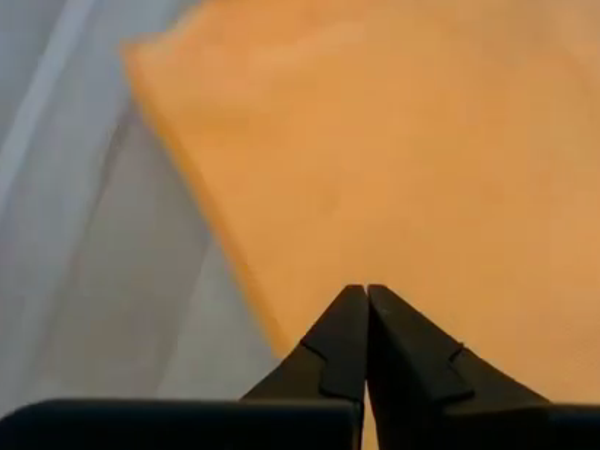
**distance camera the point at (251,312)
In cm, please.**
16.0 centimetres

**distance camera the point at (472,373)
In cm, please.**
6.4 centimetres

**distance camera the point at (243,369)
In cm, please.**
15.7 centimetres

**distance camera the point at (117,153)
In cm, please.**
17.7 centimetres

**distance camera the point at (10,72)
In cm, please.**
18.9 centimetres

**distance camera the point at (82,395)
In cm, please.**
16.0 centimetres

